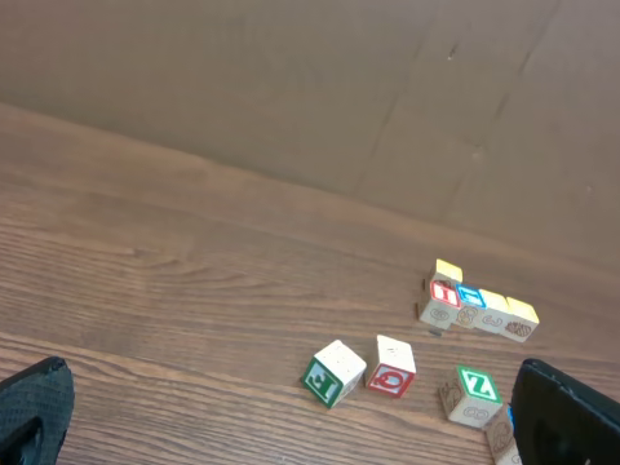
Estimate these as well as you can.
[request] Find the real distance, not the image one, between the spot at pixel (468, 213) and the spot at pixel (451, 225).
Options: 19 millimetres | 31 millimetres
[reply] 31 millimetres
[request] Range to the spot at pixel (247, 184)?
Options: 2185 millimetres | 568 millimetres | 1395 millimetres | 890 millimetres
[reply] 568 millimetres
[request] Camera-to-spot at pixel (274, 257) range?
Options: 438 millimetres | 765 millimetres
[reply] 438 millimetres
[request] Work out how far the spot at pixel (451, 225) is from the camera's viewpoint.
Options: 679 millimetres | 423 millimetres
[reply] 679 millimetres
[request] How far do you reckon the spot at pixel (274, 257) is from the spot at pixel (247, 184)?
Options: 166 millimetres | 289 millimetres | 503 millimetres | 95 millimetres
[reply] 166 millimetres
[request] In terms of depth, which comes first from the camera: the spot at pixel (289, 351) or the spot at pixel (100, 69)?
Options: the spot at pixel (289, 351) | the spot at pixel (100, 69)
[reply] the spot at pixel (289, 351)
